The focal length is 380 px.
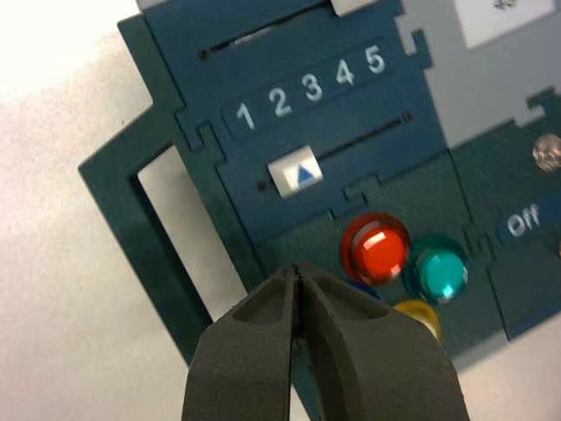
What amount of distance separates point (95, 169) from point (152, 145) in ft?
0.08

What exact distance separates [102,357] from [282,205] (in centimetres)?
17.1

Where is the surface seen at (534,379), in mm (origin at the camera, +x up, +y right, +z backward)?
(-142, 213, -321)

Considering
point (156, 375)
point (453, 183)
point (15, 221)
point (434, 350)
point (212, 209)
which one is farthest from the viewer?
point (156, 375)

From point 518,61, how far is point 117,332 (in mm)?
268

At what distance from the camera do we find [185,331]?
6.35 inches

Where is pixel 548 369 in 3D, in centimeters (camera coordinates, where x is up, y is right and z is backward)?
(-13.5, 22.6, -32.3)

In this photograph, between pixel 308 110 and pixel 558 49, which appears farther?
pixel 558 49

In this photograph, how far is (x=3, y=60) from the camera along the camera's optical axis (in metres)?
0.20

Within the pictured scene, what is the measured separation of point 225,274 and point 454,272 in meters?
0.14

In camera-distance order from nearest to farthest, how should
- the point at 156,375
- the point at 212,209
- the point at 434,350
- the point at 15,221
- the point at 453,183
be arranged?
the point at 434,350
the point at 212,209
the point at 453,183
the point at 15,221
the point at 156,375

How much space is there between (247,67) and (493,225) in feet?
0.45

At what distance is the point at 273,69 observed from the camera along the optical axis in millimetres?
152

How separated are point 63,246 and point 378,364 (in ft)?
0.72

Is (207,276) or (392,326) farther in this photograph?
(207,276)

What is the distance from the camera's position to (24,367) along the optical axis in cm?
23.1

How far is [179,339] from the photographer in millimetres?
162

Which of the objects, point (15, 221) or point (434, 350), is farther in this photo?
point (15, 221)

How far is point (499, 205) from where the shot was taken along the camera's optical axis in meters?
0.18

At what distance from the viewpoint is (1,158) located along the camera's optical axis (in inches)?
8.30

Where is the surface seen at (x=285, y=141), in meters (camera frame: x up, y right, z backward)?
(0.028, 0.002, -0.157)

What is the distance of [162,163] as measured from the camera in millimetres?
230

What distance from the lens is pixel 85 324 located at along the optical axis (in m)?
0.23
